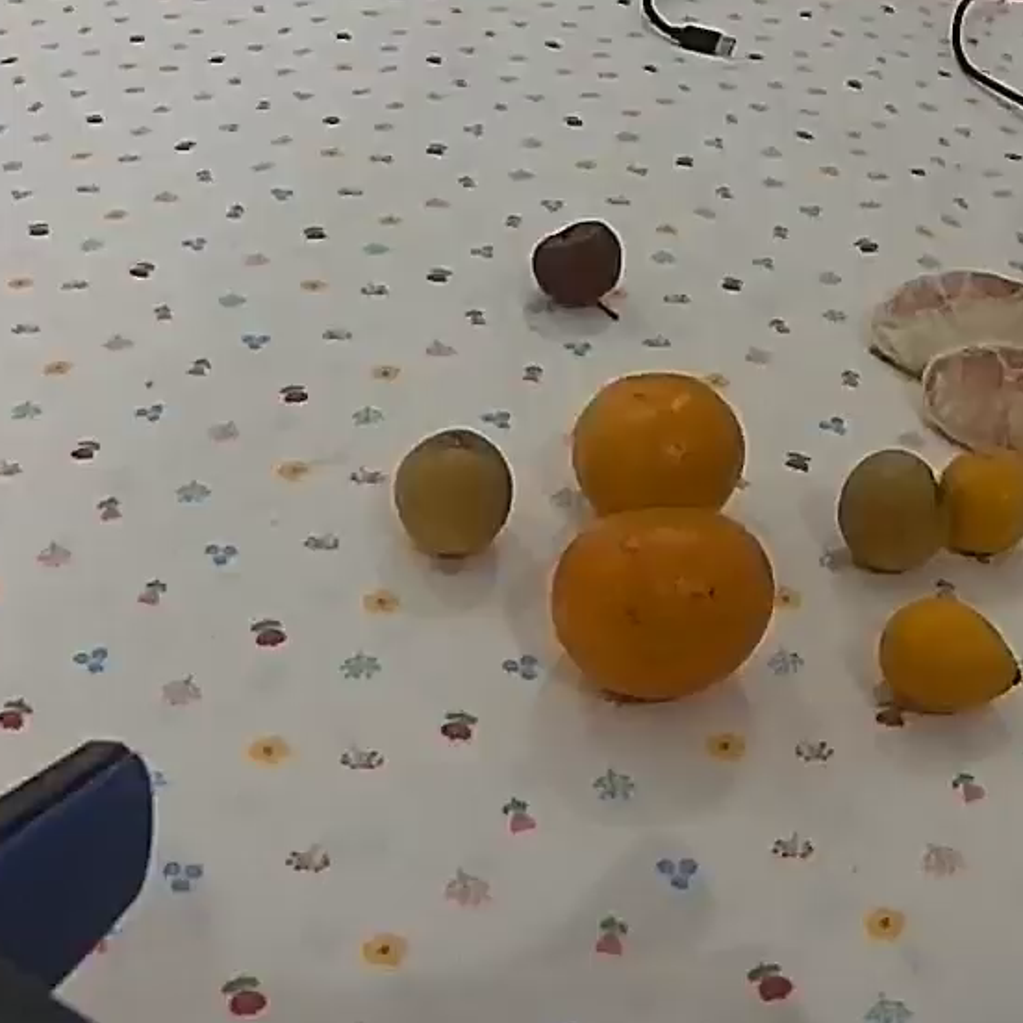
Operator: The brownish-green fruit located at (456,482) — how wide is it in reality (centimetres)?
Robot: It's about 2.5 cm across.
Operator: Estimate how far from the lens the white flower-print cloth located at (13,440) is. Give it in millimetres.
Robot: It's roughly 316 mm from the lens.
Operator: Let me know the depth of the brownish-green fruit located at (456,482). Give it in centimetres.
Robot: Roughly 29.2 cm.
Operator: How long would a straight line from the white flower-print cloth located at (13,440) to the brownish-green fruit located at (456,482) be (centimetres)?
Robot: It's about 11.6 cm.
